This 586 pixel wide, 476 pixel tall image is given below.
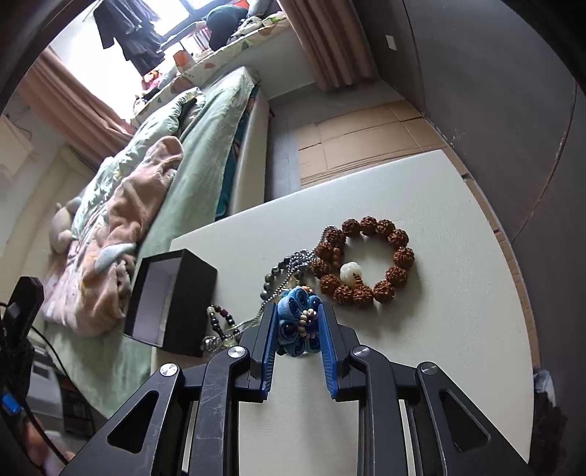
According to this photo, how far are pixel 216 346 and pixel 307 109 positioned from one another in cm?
150.1

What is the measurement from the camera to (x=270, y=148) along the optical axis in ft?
3.953

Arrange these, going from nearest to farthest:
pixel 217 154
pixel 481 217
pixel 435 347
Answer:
1. pixel 435 347
2. pixel 481 217
3. pixel 217 154

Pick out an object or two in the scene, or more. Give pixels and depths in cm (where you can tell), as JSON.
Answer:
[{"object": "box", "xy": [172, 304], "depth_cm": 20.4}, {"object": "brown seed-bead bracelet", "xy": [366, 256]}, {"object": "silver chain", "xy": [293, 267]}]

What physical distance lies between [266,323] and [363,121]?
121.3cm

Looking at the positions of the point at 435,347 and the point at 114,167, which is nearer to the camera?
the point at 435,347

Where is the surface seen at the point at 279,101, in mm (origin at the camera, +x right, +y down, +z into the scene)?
(-128, -1127, 1411)

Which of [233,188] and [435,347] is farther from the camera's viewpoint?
[233,188]

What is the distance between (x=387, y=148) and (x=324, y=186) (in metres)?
0.787

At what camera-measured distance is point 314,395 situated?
0.167 metres

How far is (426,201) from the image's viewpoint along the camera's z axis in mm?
201

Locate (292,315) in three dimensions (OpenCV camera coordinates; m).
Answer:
(-0.002, 0.032, 0.112)

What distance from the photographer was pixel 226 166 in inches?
26.22

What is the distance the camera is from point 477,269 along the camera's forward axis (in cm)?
15.0

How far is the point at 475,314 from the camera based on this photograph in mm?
137

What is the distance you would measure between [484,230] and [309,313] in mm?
184

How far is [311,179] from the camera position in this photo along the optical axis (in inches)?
37.17

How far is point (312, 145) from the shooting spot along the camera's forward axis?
1067mm
